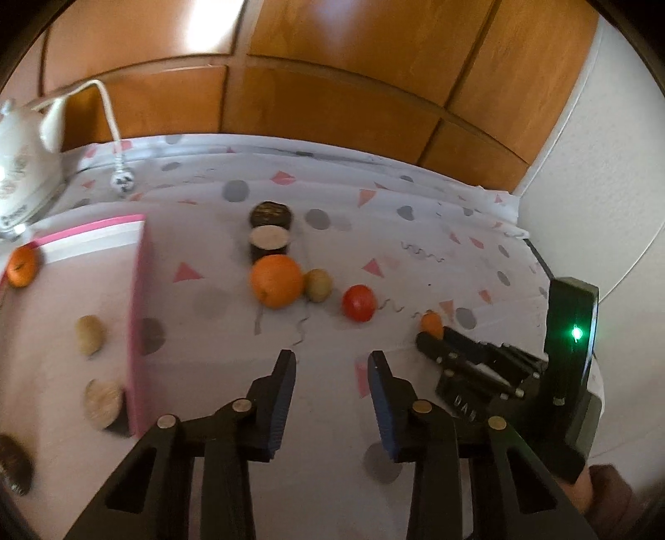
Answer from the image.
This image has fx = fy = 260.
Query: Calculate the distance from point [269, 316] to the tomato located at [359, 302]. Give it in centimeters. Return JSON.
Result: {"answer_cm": 7.2}
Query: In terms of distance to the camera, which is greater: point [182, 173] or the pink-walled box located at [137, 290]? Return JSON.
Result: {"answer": "point [182, 173]"}
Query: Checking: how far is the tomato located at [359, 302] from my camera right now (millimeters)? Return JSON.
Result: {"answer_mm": 203}
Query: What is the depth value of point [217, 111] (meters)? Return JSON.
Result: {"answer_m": 0.301}
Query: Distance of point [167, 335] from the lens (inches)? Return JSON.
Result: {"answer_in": 6.0}
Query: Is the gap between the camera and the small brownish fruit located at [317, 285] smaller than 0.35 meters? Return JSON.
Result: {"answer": true}
